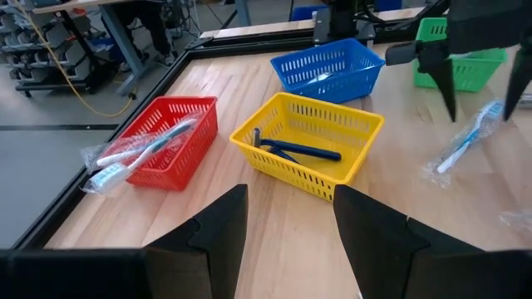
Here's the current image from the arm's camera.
1. If you push the handle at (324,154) sideways from its left side, as seen from the camera, does it move away from the gripper or toward the gripper?
away from the gripper
2. To grab the handle, should the gripper head right or left in the camera's view?
right
